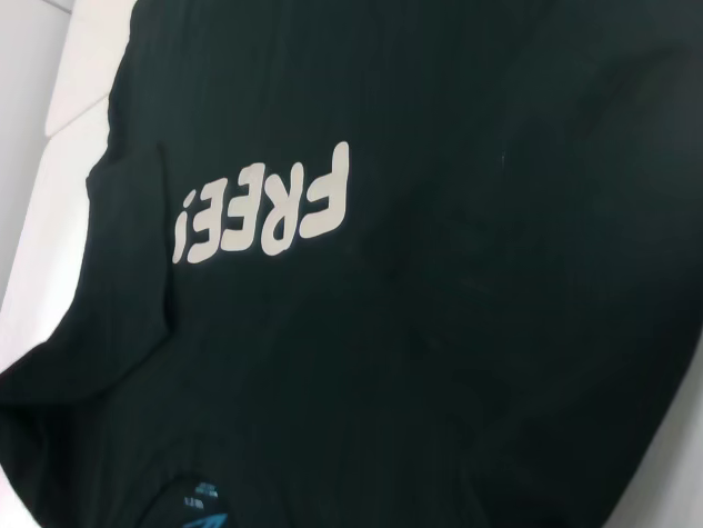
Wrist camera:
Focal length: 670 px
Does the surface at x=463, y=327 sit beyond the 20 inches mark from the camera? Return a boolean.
False

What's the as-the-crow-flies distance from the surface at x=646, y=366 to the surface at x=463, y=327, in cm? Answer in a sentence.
As the crow flies, the surface at x=646, y=366 to the surface at x=463, y=327 is 7.0 centimeters.

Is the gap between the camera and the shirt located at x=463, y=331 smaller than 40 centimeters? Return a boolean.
True

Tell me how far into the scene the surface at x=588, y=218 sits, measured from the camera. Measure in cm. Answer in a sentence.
The range from the camera to the surface at x=588, y=218 is 22.4 centimeters.

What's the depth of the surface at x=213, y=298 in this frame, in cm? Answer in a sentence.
The camera is separated from the surface at x=213, y=298 by 39.8 centimeters.

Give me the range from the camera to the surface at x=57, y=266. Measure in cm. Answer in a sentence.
The surface at x=57, y=266 appears at a camera distance of 63.6 centimeters.

